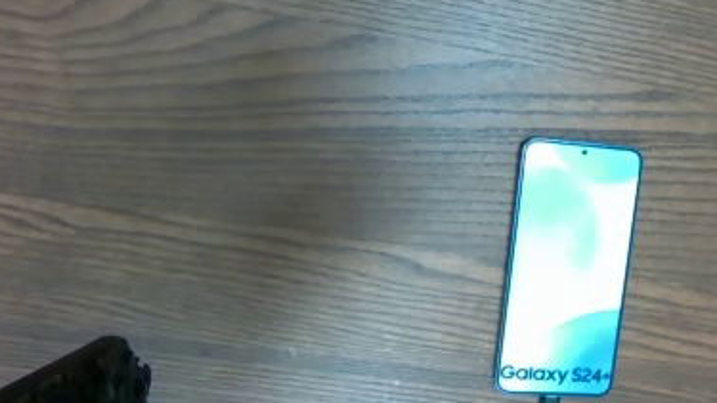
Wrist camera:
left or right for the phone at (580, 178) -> right
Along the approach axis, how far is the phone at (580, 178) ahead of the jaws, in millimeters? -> 258
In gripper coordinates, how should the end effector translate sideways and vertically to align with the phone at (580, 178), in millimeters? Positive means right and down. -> 82, 105
